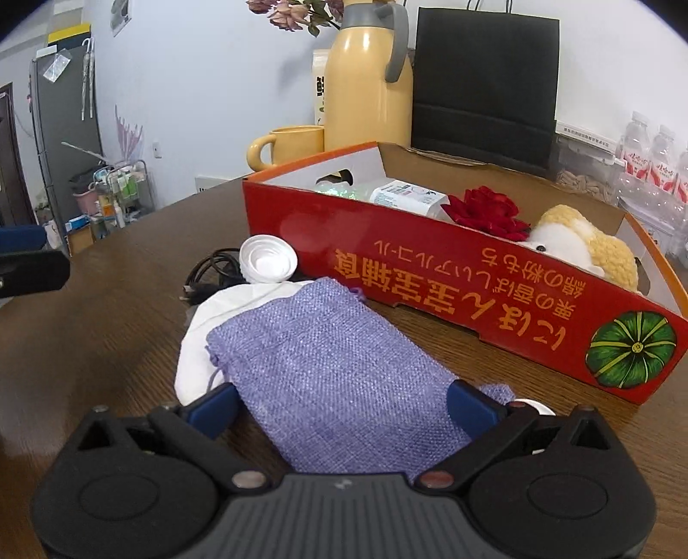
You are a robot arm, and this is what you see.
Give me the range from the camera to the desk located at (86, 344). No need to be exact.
Depth: 18 cm.

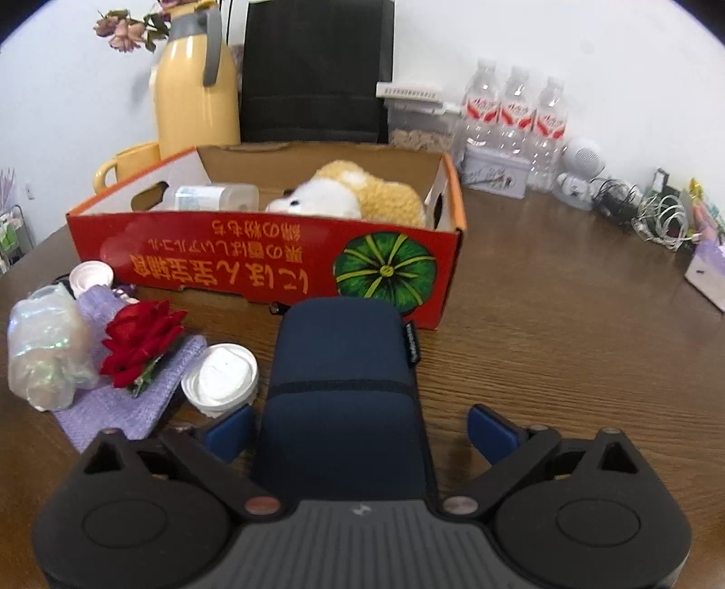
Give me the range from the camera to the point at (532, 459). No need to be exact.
Depth: 7 cm.

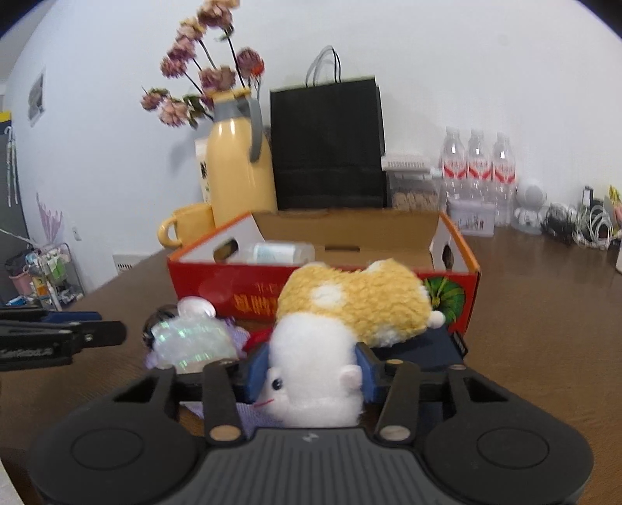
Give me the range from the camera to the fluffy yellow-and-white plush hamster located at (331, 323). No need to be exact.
Depth: 14 cm.

